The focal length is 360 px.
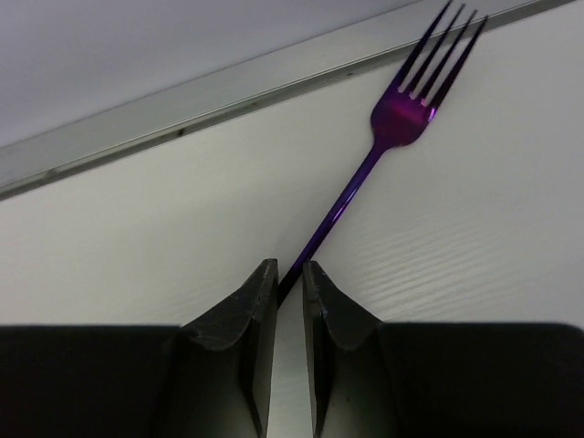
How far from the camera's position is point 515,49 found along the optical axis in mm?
152

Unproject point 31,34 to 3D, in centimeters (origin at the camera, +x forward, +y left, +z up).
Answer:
(13.1, 9.5, 6.8)

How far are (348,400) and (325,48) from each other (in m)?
0.153

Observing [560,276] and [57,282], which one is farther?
[57,282]

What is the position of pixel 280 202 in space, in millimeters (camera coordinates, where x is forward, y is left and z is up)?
(154, 4, 7)

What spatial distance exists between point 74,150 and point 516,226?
200 millimetres

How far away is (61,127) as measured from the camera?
0.174 meters

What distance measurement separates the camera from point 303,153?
15.6 centimetres

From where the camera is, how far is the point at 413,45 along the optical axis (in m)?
0.159

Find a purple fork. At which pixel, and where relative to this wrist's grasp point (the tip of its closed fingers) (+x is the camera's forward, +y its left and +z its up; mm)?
(399, 119), offset (3, -47, 62)

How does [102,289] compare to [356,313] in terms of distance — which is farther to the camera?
[102,289]

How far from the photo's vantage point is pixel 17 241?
0.543 feet

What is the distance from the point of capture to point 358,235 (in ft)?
0.489

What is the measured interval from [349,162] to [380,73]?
4.3 centimetres

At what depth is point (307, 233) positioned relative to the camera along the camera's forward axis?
0.151 metres

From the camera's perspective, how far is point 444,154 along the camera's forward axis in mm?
149

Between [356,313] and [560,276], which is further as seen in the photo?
[560,276]

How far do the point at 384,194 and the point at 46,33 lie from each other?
0.473 ft
